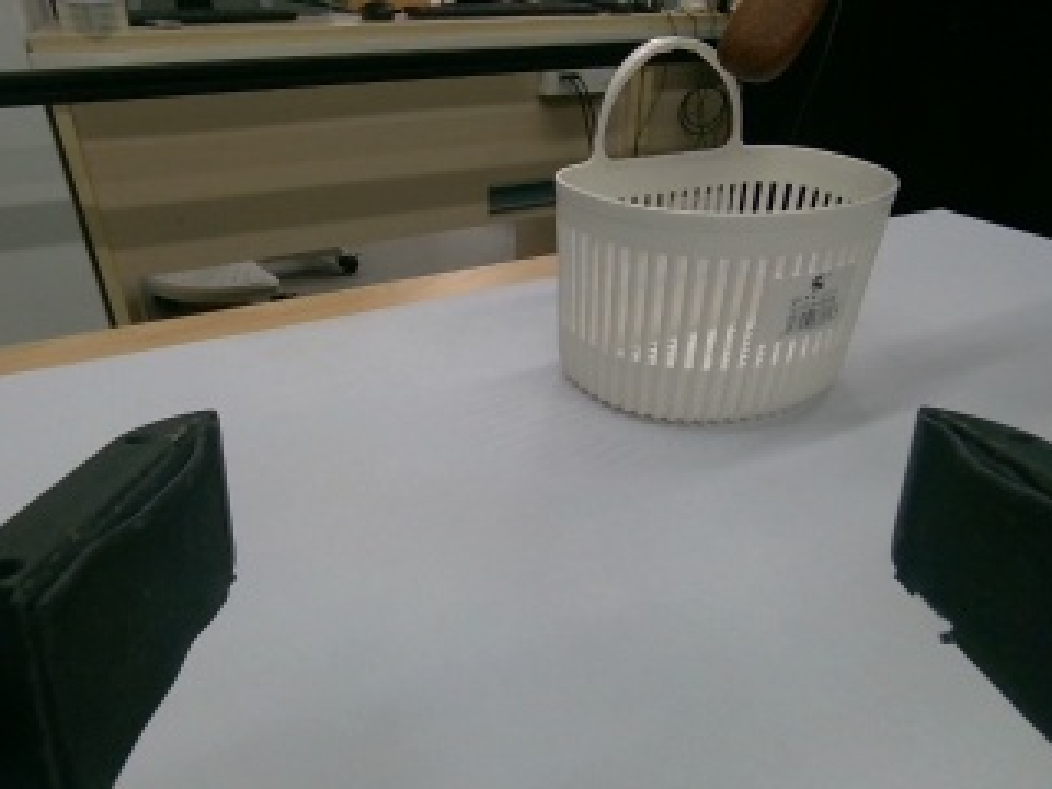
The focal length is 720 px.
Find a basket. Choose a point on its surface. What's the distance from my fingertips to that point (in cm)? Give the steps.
Where the fingertips would meet: pixel (544, 441), depth ~ 11.4 cm
Basket: pixel (724, 310), depth ~ 29.8 cm
Forward = object depth - fingertip depth = 29.8 - 11.4 = 18.4 cm
Right of the fingertips ~ 9.1 cm
Down from the fingertips ~ -4.3 cm
Straight-line distance = sqrt(forward**2 + right**2 + down**2) = sqrt(18.4**2 + 9.1**2 + (-4.3)**2) = 21.0 cm
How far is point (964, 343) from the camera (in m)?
0.401
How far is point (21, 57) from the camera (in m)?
1.105
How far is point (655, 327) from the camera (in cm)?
31.2
